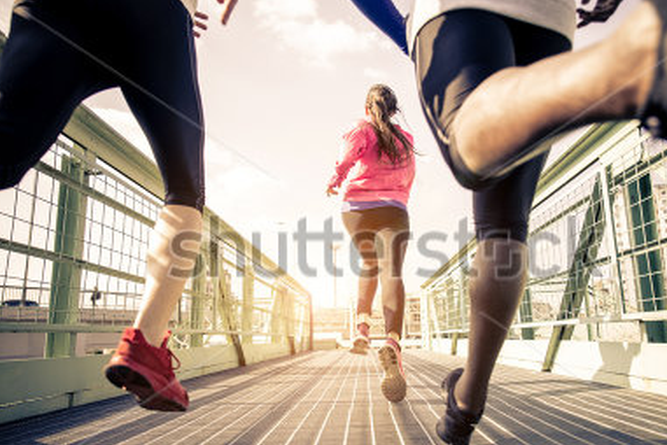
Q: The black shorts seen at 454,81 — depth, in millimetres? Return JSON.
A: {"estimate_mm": 918}
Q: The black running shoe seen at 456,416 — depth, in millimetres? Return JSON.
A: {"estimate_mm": 1318}
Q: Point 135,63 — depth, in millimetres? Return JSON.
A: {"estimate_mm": 1272}
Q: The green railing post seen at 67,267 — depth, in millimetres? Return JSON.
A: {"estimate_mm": 2380}
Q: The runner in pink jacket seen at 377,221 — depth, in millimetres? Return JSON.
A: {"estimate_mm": 2617}
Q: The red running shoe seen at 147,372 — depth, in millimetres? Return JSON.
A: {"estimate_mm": 1200}
